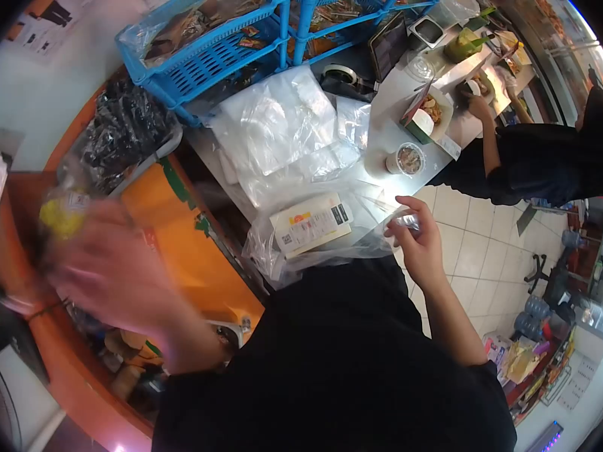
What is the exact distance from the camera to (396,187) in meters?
0.623

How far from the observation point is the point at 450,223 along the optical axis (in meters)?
1.594

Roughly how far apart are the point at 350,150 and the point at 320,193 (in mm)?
143

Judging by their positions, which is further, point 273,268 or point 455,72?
point 455,72

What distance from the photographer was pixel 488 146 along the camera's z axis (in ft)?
1.771

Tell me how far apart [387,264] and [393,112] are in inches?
18.29

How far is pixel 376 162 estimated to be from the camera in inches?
24.45

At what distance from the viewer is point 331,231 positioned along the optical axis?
1.864 feet

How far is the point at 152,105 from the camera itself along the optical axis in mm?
428

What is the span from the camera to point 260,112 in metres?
0.477

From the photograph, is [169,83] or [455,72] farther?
[455,72]

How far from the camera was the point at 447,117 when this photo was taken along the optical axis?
602 millimetres

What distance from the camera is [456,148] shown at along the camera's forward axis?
2.102 ft

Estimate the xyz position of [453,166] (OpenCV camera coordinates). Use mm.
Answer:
(654, -263, 825)

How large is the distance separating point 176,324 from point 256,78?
62.4 cm

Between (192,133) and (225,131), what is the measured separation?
0.143 m

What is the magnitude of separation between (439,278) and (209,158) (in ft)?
1.958

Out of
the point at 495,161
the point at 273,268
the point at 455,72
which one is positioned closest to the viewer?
the point at 273,268

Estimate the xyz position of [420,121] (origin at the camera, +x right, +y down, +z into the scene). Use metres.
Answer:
(0.352, -0.313, 0.571)

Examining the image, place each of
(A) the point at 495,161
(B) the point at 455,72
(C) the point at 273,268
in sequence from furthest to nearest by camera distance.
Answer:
(B) the point at 455,72 → (A) the point at 495,161 → (C) the point at 273,268

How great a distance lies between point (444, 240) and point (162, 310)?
1.944 m

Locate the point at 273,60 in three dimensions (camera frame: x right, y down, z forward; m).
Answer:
(-0.073, -0.445, 0.503)

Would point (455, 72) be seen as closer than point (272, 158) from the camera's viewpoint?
No
